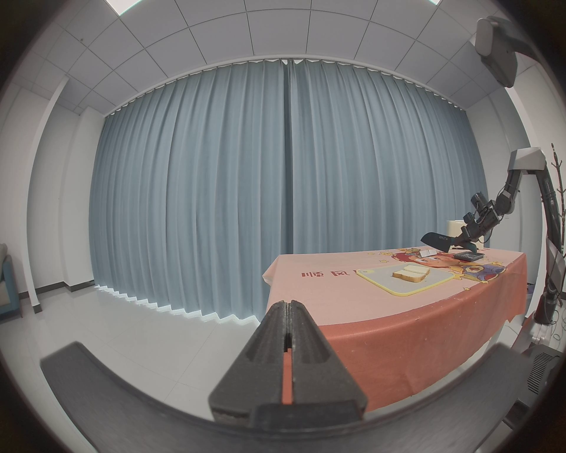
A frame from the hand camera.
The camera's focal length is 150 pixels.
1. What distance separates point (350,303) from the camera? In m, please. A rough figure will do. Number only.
0.3
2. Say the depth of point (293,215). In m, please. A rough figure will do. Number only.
1.2
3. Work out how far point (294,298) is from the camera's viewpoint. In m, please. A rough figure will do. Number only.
0.3
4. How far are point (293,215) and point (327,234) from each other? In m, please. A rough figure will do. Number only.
0.3
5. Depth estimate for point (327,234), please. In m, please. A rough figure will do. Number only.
1.3
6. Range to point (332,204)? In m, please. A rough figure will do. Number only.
1.3
